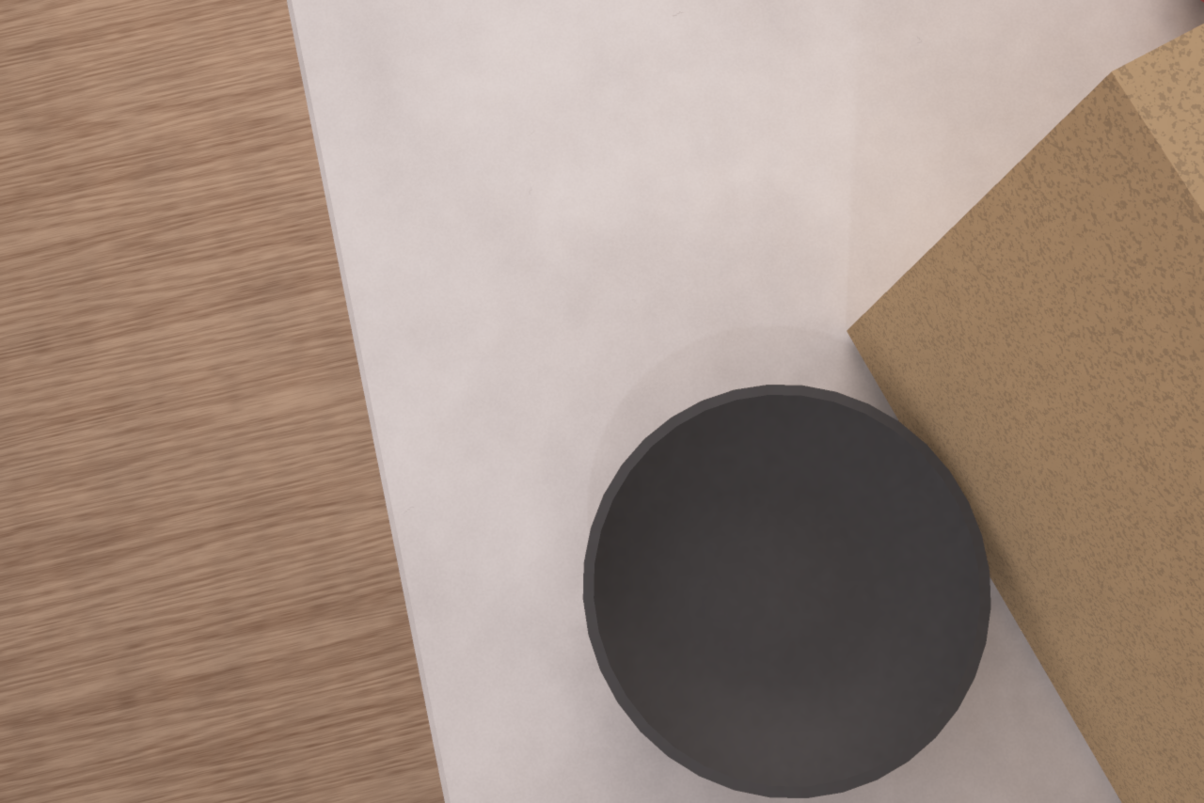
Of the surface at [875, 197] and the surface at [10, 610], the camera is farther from the surface at [10, 610].
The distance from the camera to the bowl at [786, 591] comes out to 31 cm.
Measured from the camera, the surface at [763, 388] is 29 cm away.
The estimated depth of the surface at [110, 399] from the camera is 99 cm.
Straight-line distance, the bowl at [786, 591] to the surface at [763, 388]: 6 cm.
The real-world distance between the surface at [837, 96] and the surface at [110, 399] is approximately 86 cm.
